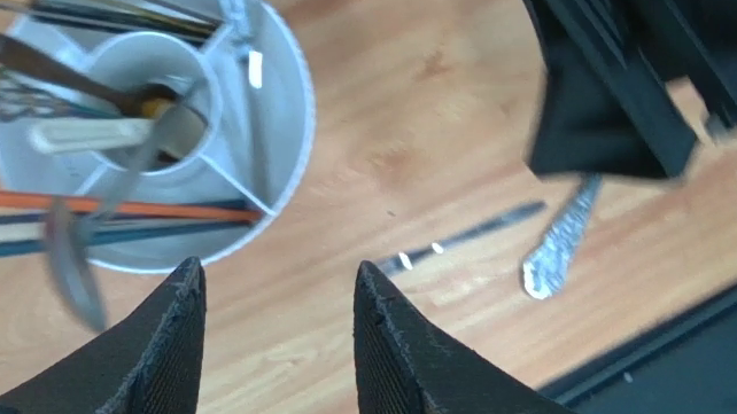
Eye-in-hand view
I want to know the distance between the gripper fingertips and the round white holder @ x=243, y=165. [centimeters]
around 21.5 centimetres
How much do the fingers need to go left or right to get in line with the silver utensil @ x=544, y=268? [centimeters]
15.9 centimetres right
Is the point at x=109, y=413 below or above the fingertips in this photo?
below
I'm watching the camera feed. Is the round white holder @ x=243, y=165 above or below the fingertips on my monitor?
above
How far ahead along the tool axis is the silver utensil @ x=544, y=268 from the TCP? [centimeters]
around 17.0 centimetres
